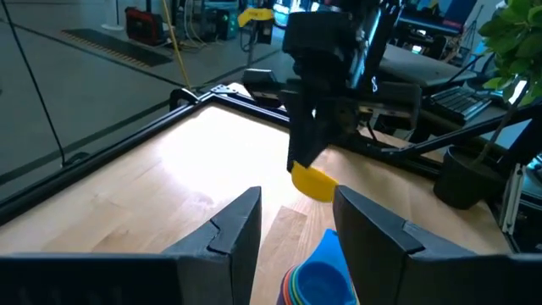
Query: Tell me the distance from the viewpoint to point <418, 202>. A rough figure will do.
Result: 57 centimeters
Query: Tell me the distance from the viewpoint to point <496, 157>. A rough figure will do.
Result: 60 centimeters
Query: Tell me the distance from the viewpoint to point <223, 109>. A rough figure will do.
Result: 74 centimeters
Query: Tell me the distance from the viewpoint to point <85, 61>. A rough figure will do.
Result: 302 centimeters
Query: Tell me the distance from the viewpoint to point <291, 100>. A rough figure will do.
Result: 27 centimeters
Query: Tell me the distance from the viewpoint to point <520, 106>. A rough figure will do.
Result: 49 centimeters
